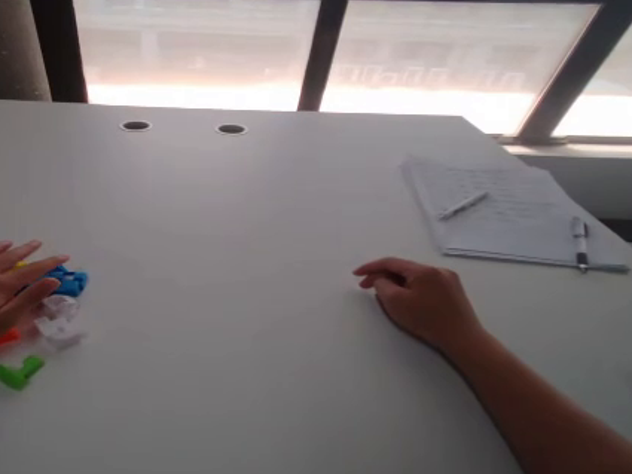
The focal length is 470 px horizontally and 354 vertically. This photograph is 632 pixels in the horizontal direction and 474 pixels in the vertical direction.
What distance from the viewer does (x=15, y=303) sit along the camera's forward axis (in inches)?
14.30

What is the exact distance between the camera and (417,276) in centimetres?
49.9

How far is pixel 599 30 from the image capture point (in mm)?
1641

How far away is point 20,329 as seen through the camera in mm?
390

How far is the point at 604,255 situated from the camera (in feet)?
2.279

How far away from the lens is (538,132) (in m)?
1.973

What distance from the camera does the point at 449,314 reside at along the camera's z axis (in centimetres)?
47.8

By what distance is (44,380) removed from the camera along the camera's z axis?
36.2 cm

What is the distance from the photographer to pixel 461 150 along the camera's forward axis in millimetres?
952
